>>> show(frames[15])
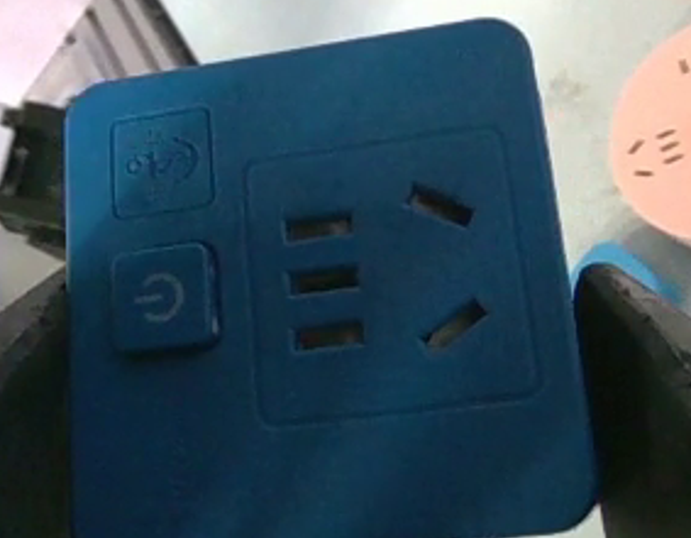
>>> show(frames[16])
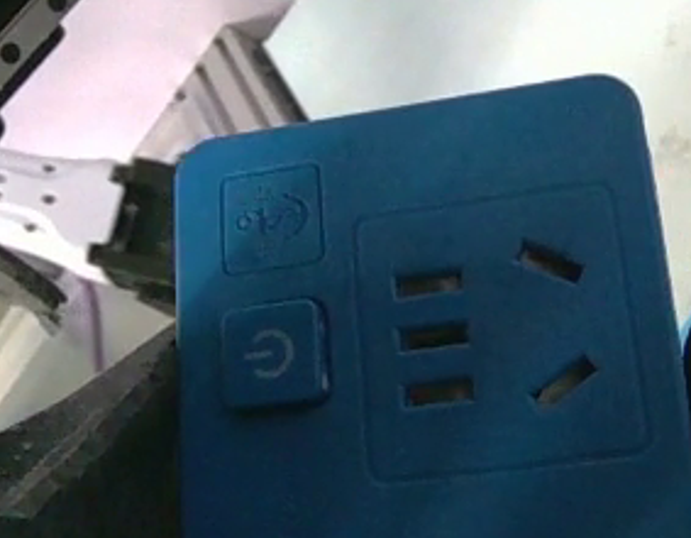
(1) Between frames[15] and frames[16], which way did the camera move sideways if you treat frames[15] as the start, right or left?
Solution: left
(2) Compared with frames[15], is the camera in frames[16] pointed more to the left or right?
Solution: left
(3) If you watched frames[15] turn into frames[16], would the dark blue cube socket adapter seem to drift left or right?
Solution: right
